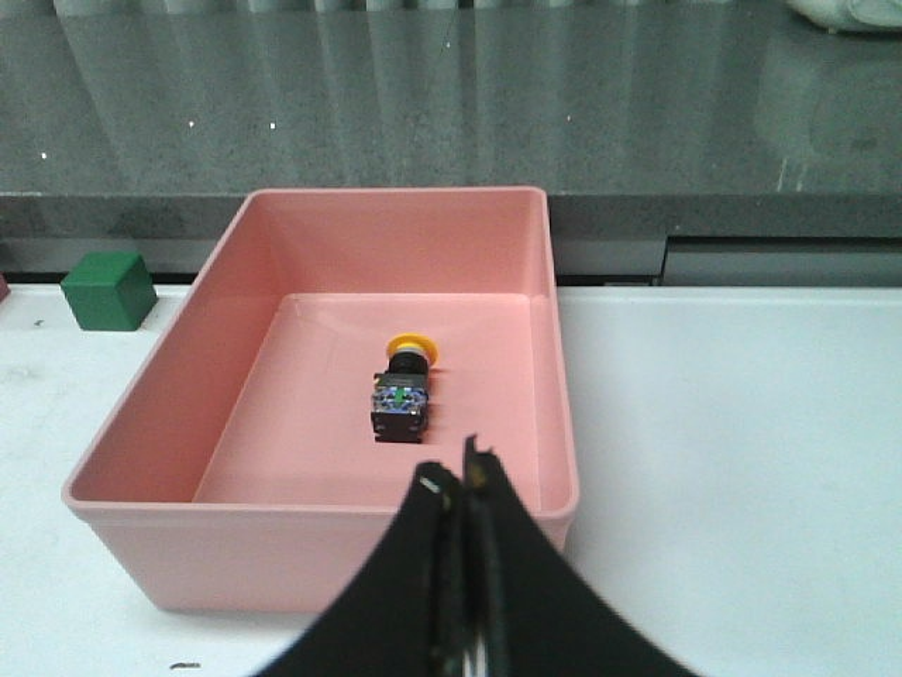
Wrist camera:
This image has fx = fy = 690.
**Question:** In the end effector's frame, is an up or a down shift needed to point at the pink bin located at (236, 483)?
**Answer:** Down.

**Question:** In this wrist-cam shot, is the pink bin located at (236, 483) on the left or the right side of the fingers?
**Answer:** left

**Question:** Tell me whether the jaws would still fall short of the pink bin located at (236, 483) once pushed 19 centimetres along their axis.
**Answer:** Yep.

